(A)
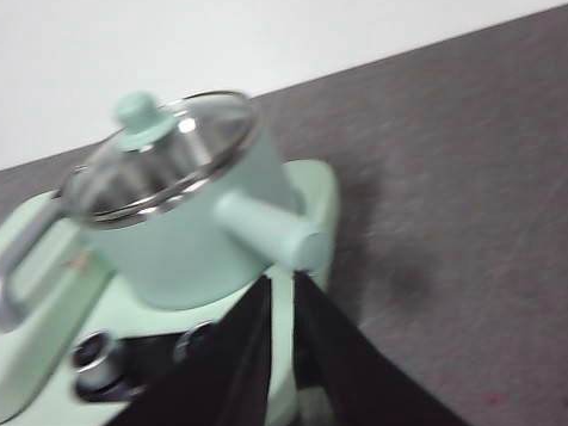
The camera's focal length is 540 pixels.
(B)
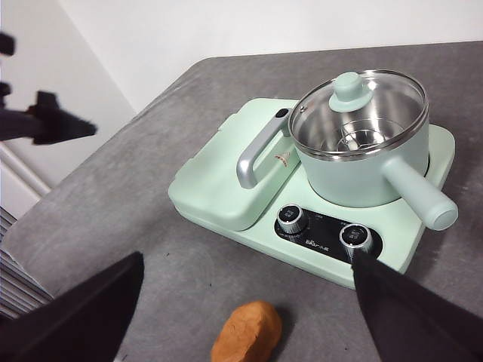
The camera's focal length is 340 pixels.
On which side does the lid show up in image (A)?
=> left
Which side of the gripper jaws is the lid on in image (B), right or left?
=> right
